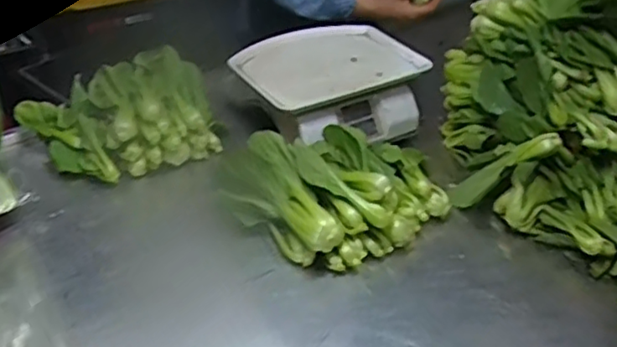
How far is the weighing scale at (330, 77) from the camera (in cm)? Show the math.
Edges: (229, 67), (433, 63)
Real size ≈ 34.6 cm
Size in the image = √((433 − 229)² + (67 − 63)²) = 204 px
Focal length ≈ 630 px
Distance from the camera = focal length × real size ÷ size in the image = 630 × 34.6 ÷ 204 = 106.9 cm
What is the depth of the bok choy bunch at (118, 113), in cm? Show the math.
Edges: (20, 124), (200, 71)
Real size ≈ 30.1 cm
Size in the image = √((200 − 20)² + (124 − 71)²) = 188 px
Distance from the camera = focal length × real size ÷ size in the image = 630 × 30.1 ÷ 188 = 100.9 cm
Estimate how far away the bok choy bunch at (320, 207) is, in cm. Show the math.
Edges: (227, 207), (442, 189)
Real size ≈ 30.6 cm
Size in the image = √((442 − 227)² + (207 − 189)²) = 216 px
Distance from the camera = focal length × real size ÷ size in the image = 630 × 30.6 ÷ 216 = 89.2 cm
